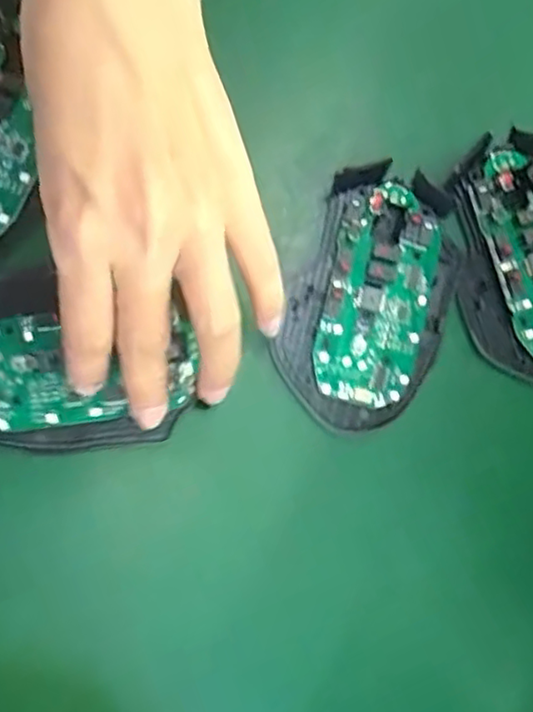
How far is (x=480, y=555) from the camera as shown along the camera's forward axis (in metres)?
0.314

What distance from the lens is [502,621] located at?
302 millimetres

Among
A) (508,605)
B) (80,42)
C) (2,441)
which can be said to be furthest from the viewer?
(508,605)

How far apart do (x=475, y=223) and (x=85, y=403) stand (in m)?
0.192

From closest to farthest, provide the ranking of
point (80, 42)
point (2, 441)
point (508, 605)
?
point (80, 42), point (2, 441), point (508, 605)

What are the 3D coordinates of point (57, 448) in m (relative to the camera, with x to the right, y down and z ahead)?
(-0.086, 0.038, 0.267)

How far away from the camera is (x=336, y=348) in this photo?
0.282m

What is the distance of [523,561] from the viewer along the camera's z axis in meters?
0.306

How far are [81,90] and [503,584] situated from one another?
277 mm

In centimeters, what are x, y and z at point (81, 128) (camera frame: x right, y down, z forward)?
(-5.4, -6.6, 19.2)

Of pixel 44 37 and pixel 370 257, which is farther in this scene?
pixel 370 257

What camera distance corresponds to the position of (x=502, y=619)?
302 mm

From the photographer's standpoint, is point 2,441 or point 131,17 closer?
point 131,17

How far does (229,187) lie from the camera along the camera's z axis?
0.215m

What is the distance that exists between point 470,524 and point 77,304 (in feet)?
0.724

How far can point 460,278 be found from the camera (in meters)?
0.301

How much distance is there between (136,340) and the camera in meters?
0.222

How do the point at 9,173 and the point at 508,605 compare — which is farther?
the point at 508,605

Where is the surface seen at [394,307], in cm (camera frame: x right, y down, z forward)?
(5.7, -2.2, 28.7)

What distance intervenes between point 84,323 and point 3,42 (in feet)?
0.465

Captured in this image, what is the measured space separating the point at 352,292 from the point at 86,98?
0.138 meters

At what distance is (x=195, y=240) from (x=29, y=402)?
0.106 m

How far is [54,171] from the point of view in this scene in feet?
0.649
